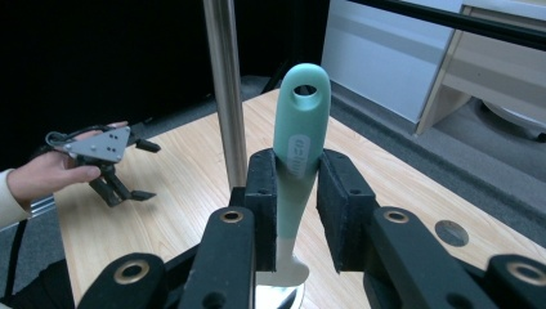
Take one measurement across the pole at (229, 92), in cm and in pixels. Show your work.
Real size ≈ 1.6 cm
Opposite edges: (215, 94), (239, 92)
Size in the image = √((239 − 215)² + (94 − 92)²) = 24 px
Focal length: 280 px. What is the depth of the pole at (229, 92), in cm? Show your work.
Distance = focal length × real size / size in the image = 280 × 1.6 / 24 = 18.7 cm
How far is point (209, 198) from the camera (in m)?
0.514
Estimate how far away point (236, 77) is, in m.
0.182
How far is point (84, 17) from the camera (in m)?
1.187
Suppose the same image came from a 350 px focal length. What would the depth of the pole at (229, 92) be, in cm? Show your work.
Distance = focal length × real size / size in the image = 350 × 1.6 / 24 = 23.3 cm
